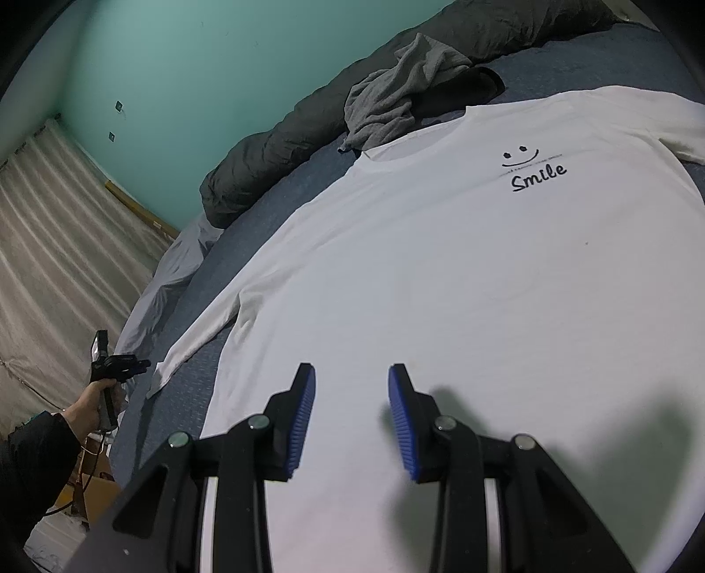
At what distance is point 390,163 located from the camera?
1.110 ft

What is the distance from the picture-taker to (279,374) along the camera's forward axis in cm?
23.4

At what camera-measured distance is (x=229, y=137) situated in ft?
3.642

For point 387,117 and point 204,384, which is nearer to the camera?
point 204,384

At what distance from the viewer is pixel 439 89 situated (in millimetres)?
378

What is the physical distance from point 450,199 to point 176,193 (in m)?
1.857

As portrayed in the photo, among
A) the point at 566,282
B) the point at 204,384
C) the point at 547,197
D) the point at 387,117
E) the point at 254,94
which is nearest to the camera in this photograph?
the point at 566,282

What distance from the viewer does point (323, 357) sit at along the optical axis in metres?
0.210

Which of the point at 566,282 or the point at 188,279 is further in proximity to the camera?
the point at 188,279

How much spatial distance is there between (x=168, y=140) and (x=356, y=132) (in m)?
1.415

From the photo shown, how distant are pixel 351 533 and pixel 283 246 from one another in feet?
1.212

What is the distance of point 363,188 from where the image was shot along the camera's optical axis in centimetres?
34.4

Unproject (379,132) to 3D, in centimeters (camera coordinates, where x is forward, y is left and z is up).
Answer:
(39.3, -4.8, 28.9)

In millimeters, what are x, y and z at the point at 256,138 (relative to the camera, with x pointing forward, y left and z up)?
(951, 402, 697)

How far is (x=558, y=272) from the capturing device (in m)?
0.118

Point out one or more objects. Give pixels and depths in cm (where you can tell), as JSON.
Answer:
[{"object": "beige curtain", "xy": [53, 247]}, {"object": "teal wall", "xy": [212, 66]}, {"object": "white long-sleeved shirt", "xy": [441, 265], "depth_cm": 18.2}]

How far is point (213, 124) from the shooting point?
1047 mm

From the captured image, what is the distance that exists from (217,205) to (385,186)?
986 mm
